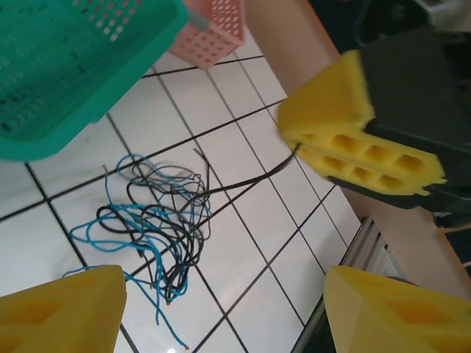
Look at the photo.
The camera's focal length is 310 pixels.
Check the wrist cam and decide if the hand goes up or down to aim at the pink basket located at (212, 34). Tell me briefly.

Camera frame says up.

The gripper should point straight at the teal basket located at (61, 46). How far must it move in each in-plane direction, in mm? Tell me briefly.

Approximately 178 mm to the left and 43 mm up.

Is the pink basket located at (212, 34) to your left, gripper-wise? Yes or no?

Yes

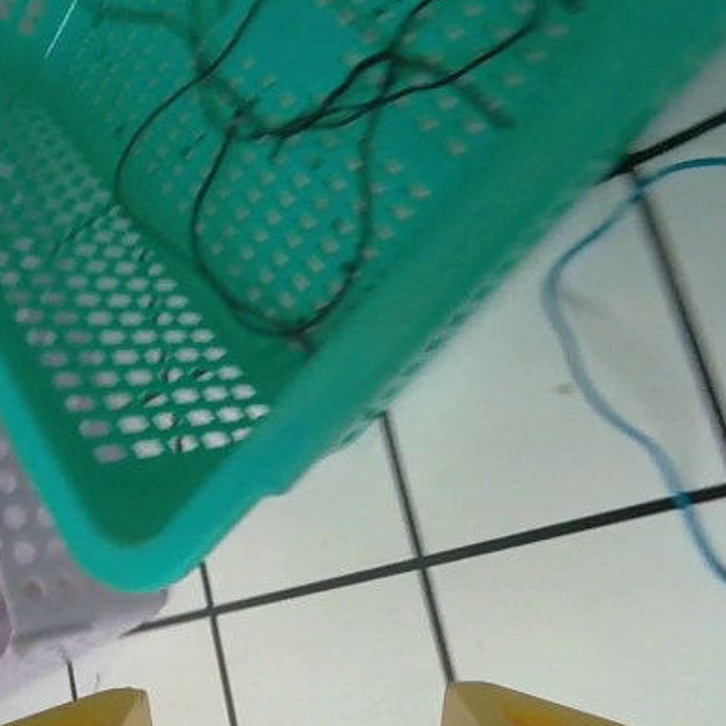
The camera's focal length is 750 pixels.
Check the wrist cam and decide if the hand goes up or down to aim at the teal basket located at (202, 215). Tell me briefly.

Camera frame says up.

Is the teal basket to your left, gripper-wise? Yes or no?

Yes

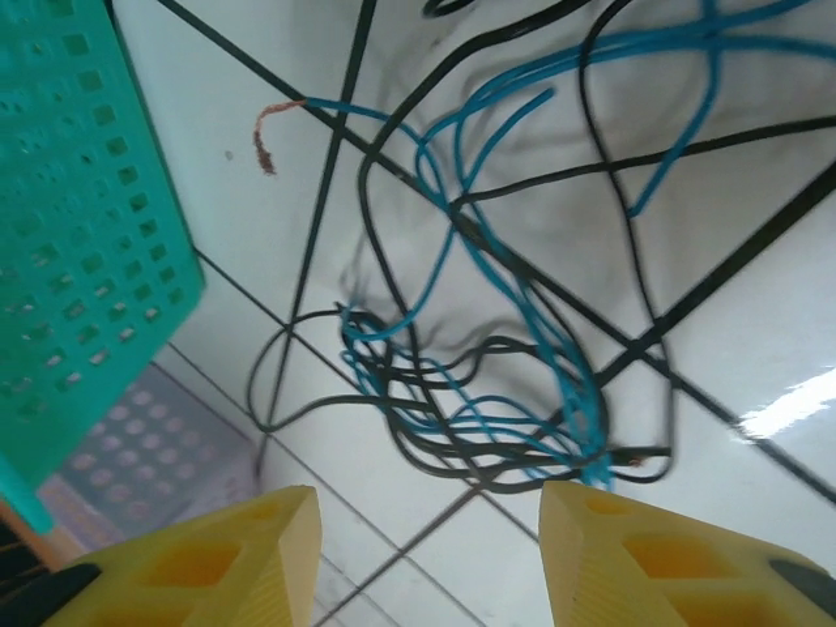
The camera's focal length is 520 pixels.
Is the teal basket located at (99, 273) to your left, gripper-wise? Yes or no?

Yes

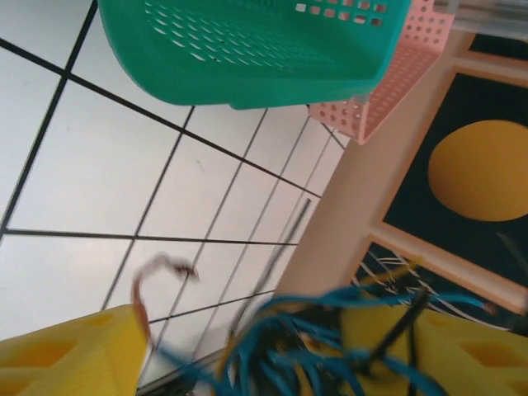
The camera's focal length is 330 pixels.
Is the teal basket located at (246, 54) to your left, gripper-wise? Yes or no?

Yes

